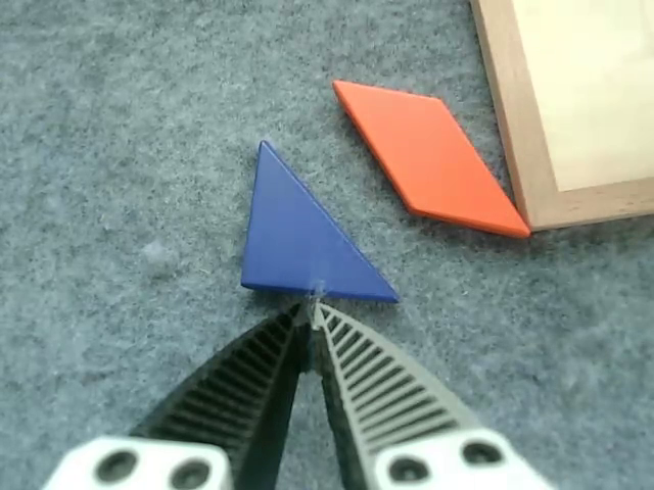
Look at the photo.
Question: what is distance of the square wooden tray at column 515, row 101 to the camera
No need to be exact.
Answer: 14 cm

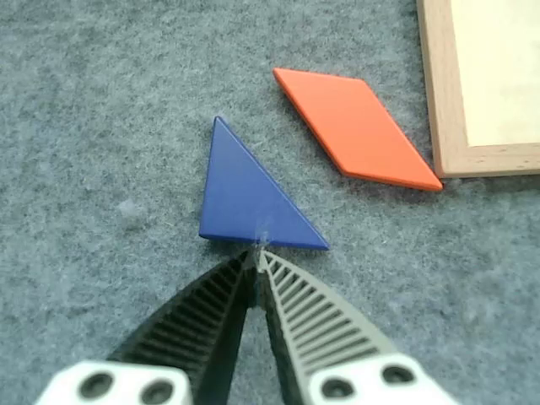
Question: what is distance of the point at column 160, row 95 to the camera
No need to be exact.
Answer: 15 cm

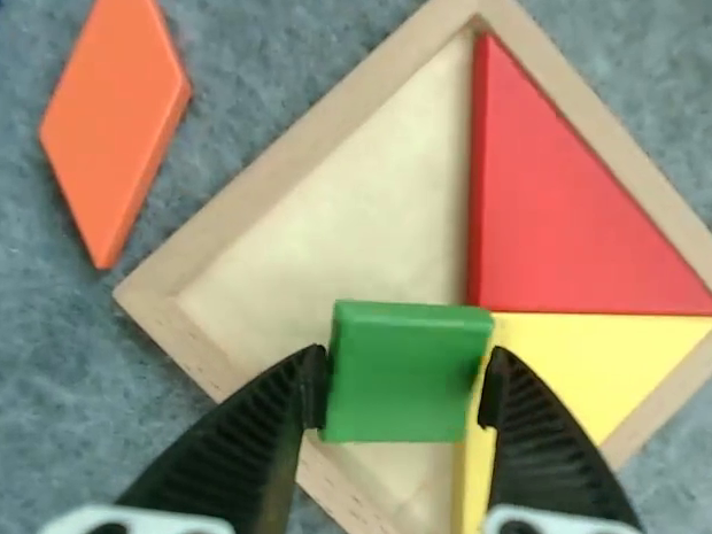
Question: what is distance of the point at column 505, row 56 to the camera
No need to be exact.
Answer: 13 cm

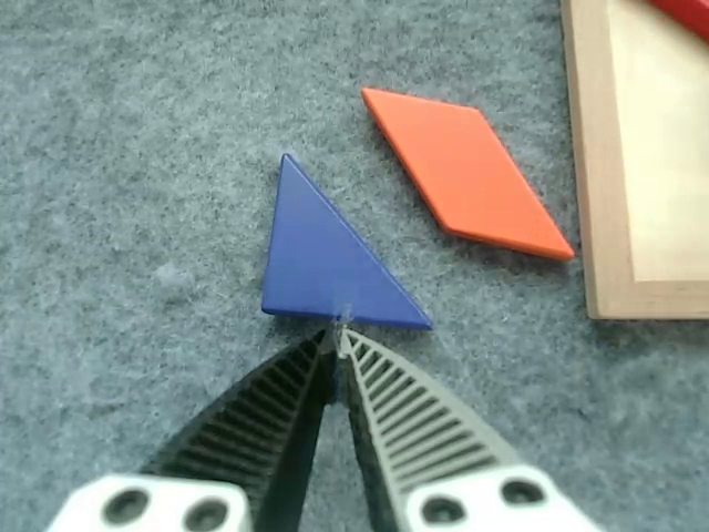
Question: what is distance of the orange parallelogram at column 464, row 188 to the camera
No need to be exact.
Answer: 13 cm

